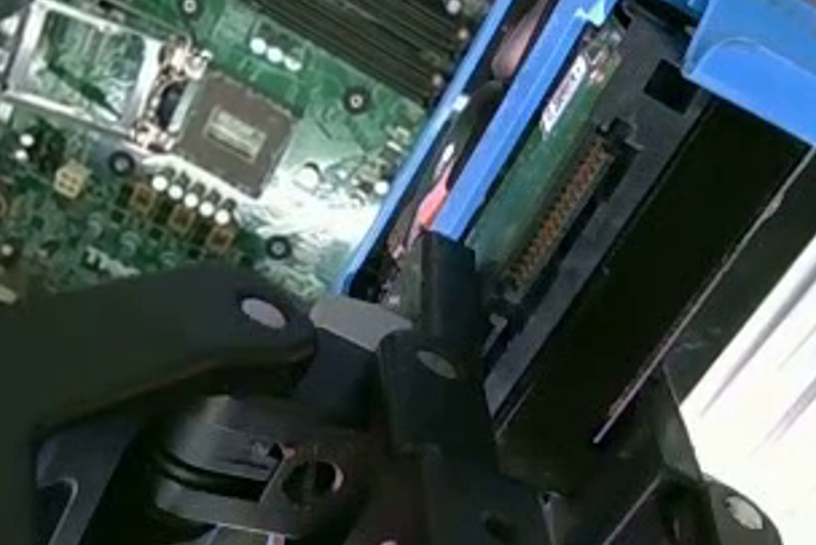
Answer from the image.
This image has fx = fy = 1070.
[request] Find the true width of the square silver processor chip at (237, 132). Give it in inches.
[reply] The square silver processor chip at (237, 132): about 1.6 inches.
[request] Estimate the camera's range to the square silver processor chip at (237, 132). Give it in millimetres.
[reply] 442 millimetres.
